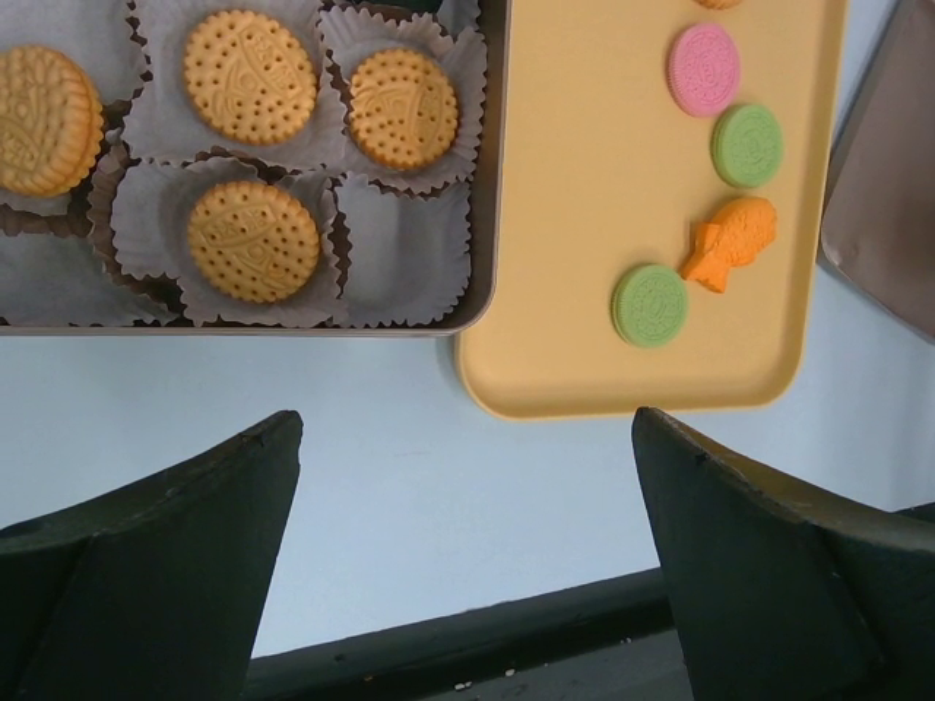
Keeping the loose cookies seen at column 704, row 67 where it is, which way must the tin seen at column 493, row 175 be moved to reach it, right or left?
right
The loose cookies seen at column 704, row 67 doesn't move. Which direction in the frame, up or down, does the tin seen at column 493, row 175 have to travel to reach it?
up
Along the gripper's pointing axis, does a displacement of 20cm leave the fingertips short of the plane level with the tin seen at column 493, row 175?
No
